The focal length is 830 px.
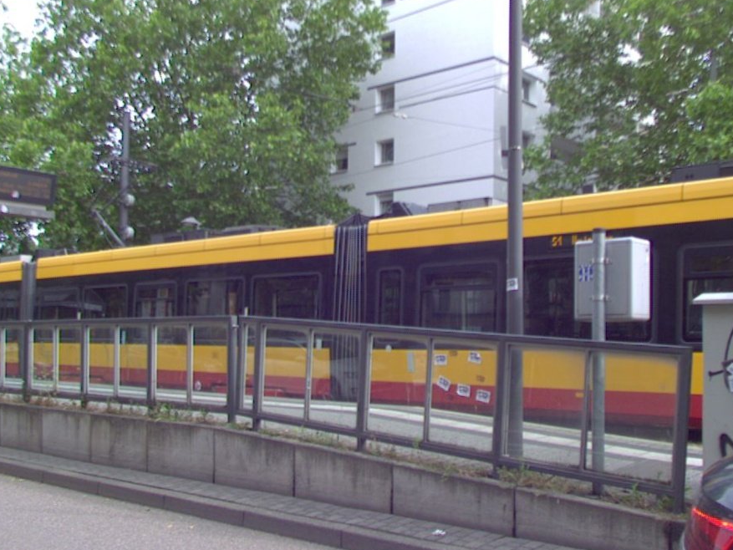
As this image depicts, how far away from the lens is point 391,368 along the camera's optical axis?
43.9 ft

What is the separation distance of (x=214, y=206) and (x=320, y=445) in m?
29.9

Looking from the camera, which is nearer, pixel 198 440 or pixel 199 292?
pixel 198 440

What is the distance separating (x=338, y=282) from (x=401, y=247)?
5.02ft

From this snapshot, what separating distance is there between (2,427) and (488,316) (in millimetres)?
8539

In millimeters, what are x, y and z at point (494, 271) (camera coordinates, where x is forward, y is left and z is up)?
(12342, -1888, 52)

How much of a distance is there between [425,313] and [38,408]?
6179 millimetres

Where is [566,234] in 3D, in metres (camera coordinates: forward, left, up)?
(11.68, -2.77, 0.54)

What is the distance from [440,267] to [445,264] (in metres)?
0.10

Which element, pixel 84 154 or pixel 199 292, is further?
pixel 84 154

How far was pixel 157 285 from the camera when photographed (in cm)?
1765

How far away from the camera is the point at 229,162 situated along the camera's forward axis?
119 ft

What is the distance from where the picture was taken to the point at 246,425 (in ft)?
23.3

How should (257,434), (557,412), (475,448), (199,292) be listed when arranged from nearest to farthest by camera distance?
(475,448) → (257,434) → (557,412) → (199,292)

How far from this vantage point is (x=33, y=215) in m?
12.4

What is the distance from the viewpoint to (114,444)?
8078 millimetres

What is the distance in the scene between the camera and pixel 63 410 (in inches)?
346

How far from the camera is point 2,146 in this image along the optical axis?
42943 mm

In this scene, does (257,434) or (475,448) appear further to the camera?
(257,434)

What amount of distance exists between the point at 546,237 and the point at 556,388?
2.08 m

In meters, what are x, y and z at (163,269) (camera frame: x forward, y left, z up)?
(17.54, 4.28, 0.10)

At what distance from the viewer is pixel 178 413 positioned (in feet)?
25.5

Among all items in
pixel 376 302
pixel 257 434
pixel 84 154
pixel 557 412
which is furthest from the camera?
pixel 84 154
